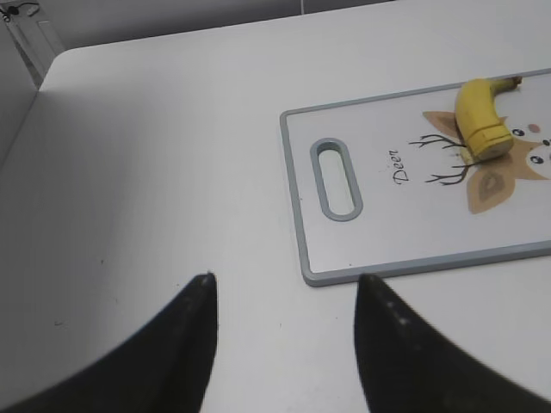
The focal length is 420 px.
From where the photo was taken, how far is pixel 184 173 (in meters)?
0.45

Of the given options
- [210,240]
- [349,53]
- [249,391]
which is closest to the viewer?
[249,391]

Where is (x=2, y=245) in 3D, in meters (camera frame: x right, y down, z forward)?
(-0.269, 0.050, 0.415)

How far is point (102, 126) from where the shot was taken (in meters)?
0.52

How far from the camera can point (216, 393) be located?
31.3 cm

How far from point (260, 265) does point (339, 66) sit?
0.30 meters

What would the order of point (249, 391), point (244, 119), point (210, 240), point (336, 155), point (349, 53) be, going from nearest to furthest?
point (249, 391), point (210, 240), point (336, 155), point (244, 119), point (349, 53)

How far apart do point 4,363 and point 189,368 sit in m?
0.33

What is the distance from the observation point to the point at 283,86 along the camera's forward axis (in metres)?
0.53

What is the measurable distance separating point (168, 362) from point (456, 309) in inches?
11.85

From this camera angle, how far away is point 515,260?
35.9 centimetres

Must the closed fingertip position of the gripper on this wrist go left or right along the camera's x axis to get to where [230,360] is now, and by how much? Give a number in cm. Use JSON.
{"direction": "left", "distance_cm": 3.9}

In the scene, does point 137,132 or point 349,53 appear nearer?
point 137,132

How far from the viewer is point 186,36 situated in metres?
0.62

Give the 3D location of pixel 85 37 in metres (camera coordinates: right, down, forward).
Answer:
(-0.299, -0.244, 0.662)

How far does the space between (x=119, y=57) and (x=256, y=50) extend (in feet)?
0.65

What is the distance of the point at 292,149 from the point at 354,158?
6.7cm

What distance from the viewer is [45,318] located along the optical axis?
1.189ft

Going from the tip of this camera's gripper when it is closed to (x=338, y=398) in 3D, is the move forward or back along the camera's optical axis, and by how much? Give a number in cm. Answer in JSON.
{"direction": "forward", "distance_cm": 18.3}

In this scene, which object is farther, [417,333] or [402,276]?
[402,276]

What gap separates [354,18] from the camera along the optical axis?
2.013 ft

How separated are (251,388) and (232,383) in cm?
1.5

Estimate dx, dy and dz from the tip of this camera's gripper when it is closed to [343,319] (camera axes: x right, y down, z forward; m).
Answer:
(0.049, 0.068, 0.219)

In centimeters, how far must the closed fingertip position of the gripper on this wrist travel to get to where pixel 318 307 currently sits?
23.6

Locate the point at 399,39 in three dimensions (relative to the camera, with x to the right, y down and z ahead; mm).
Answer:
(162, -208, 571)

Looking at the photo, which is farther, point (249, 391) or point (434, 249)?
point (434, 249)

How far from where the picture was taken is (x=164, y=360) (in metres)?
0.09
